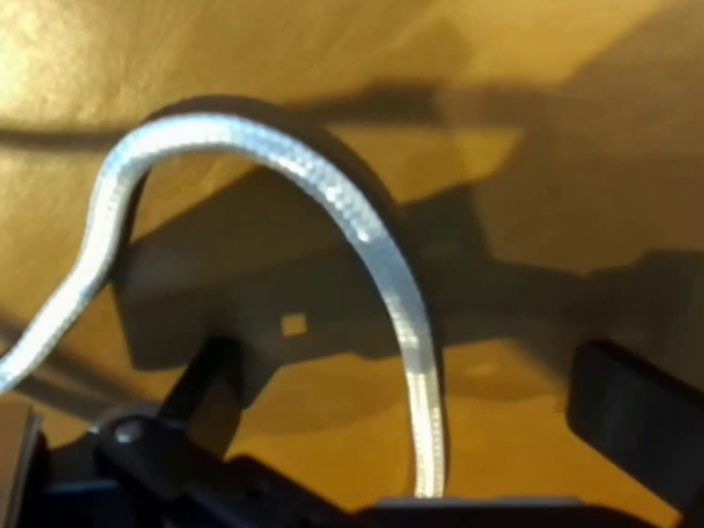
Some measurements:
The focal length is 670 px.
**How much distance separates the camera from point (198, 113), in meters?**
Approximately 0.119 m

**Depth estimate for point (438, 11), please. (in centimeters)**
Approximately 10.8 cm

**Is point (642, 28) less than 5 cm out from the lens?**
No

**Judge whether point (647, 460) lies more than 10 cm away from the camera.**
Yes

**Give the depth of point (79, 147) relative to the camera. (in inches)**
Approximately 5.0 in

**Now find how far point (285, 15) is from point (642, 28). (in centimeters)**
Approximately 5.4 cm

